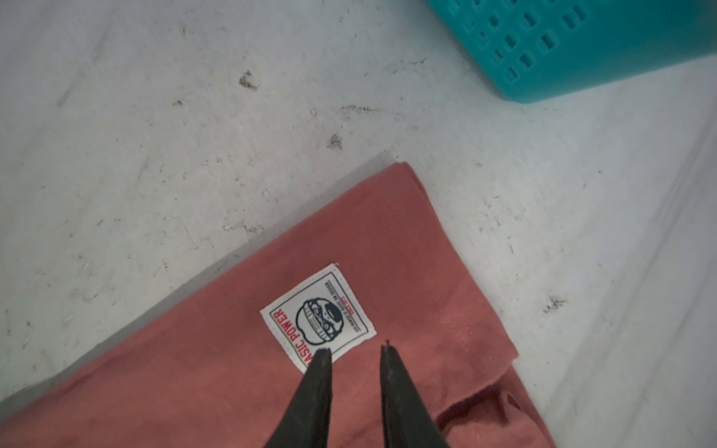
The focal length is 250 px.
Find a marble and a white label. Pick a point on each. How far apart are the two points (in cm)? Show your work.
Marble: at (192, 118), depth ~ 13.4 cm
White label: at (317, 318), depth ~ 13.1 cm
Gap in the image plane ~ 11.9 cm
Depth gap = 13.4 - 13.1 = 0.3 cm
Straight-line distance = sqrt(gap in the image plane**2 + depth gap**2) = sqrt(11.9**2 + 0.3**2) = 11.9 cm
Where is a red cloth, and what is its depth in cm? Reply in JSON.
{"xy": [198, 381], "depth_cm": 12.5}
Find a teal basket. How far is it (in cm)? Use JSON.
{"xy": [549, 49], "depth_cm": 10.0}
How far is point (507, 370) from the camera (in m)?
0.131
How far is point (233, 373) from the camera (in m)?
0.127
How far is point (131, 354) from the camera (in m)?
0.124
